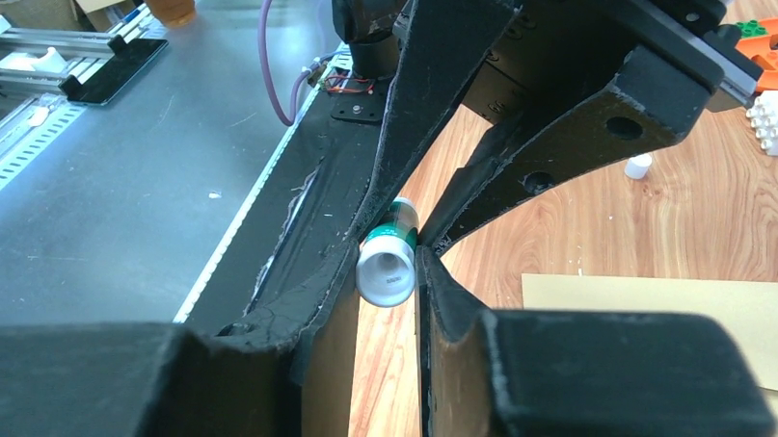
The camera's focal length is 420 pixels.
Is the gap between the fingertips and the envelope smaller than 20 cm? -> no
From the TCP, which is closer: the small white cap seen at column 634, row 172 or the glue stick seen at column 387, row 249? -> glue stick
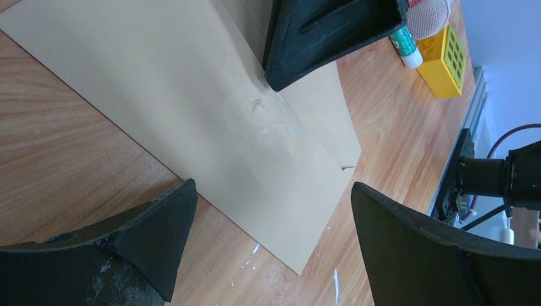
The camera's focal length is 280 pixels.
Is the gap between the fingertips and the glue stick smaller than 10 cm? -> no
